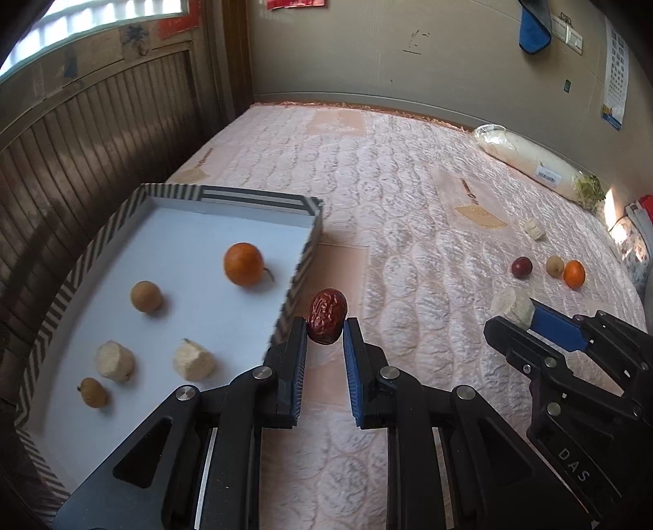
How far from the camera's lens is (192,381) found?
0.133 meters

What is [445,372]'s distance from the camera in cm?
15.2

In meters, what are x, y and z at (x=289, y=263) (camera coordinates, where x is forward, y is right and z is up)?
(0.206, -0.027, 0.002)

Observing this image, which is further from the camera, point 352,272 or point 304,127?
point 304,127

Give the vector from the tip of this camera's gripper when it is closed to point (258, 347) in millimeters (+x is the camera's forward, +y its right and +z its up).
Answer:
(31, -44, -20)

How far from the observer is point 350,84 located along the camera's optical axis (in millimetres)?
583

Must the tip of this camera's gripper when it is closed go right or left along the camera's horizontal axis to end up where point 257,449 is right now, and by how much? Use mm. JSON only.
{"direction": "left", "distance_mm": 17}

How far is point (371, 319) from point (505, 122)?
831 mm

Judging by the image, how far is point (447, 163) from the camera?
335 millimetres

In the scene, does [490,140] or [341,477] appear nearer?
[341,477]

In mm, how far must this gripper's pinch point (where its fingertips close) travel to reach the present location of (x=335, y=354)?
41

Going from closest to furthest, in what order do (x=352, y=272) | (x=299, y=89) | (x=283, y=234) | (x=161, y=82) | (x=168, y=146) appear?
(x=352, y=272) < (x=283, y=234) < (x=161, y=82) < (x=168, y=146) < (x=299, y=89)

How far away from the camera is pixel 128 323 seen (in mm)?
164

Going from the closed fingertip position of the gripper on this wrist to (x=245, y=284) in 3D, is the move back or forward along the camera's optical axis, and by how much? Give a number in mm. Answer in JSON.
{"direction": "forward", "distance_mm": 49}

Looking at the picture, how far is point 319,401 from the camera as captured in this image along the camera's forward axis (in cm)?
14.2

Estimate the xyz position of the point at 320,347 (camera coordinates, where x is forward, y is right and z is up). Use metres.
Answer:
(0.165, -0.001, -0.055)

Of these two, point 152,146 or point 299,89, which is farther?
point 299,89

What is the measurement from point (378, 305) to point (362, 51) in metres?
0.699

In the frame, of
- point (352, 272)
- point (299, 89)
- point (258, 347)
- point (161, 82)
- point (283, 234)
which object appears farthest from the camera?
point (299, 89)

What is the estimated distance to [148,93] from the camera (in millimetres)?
301

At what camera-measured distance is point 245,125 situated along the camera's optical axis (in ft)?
1.368

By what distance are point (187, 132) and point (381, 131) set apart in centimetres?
43.0

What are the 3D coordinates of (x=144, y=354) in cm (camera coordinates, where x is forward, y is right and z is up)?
(15.0, -13.8, -6.8)

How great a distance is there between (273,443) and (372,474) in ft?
0.210

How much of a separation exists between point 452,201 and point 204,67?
2.041 ft

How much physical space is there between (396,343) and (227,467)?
14.6 cm

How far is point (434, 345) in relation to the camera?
0.540 feet
